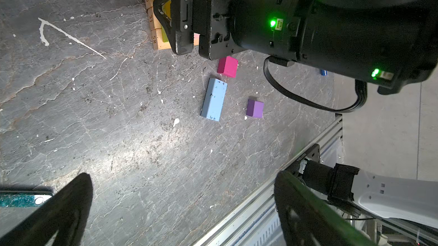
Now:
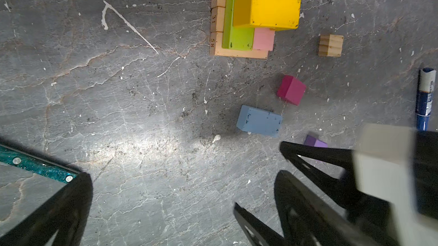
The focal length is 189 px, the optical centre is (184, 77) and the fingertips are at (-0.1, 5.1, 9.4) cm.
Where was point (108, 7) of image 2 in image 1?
[44, 24]
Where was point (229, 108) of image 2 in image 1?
[181, 93]
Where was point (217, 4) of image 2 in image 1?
[151, 5]
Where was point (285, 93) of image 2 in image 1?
[223, 70]
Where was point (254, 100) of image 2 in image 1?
[201, 81]
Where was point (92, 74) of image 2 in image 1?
[42, 92]
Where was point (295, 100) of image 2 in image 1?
[232, 73]
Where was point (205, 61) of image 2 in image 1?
[151, 56]
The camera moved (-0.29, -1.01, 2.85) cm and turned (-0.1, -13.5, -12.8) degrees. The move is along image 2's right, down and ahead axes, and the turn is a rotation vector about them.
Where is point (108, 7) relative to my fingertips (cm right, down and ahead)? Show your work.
In image 1: (44, 24)
Lens distortion: small
Without the rotation = (44, 24) rotated by (0.1, 13.5, 12.8) degrees = (116, 8)
Disparity in x = 116 - 108 = 8 px, too small to triangulate
Estimated depth ≈ 18.1 cm
Right of the camera ≈ -7.3 cm
Down from the camera ≈ -6.2 cm
Offset = (right, down, depth) - fingertips = (-7.3, -6.2, 18.1) - (-0.1, 5.1, 9.4) = (-7.2, -11.3, 8.7) cm
Would the fingertips close on that exact spot? no
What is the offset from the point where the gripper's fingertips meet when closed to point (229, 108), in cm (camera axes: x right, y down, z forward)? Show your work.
In image 1: (181, 93)
Lens distortion: small, but non-square pixels can throw off triangulation
Estimated depth ≈ 24.5 cm
Right of the camera ≈ 5.9 cm
Down from the camera ≈ 3.8 cm
Offset = (right, down, depth) - fingertips = (5.9, 3.8, 24.5) - (-0.1, 5.1, 9.4) = (6.0, -1.3, 15.1) cm
Would the fingertips close on that exact spot? no
